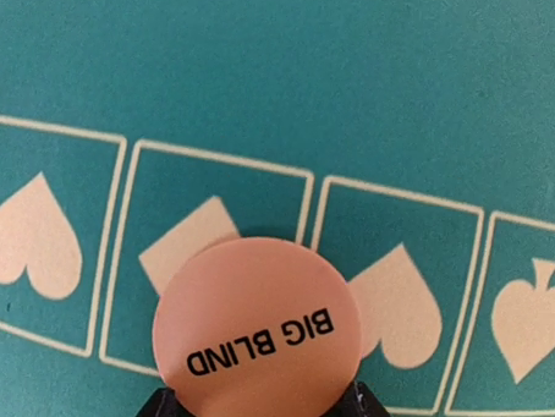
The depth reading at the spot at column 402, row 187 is 99 mm.
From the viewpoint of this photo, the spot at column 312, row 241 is 98 mm away.
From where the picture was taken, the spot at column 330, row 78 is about 98 mm away.
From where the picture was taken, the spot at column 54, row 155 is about 95 mm away.
